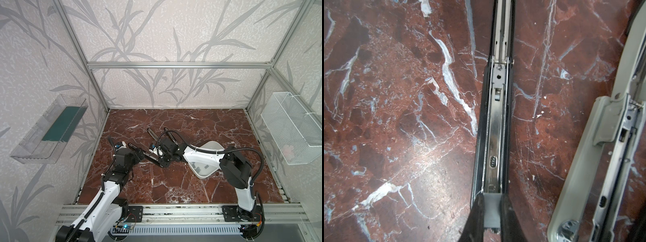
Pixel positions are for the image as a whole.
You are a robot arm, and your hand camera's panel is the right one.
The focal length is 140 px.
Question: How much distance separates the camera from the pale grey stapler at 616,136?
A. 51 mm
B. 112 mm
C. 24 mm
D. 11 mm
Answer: B.

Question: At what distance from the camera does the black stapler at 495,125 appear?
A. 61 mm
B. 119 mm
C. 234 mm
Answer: B.

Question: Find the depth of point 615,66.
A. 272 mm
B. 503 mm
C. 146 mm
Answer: C.

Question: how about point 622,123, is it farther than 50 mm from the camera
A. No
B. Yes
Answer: B.

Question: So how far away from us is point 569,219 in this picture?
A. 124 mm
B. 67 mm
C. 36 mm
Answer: A.

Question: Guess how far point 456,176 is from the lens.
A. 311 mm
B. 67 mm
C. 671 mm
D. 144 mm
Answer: D.

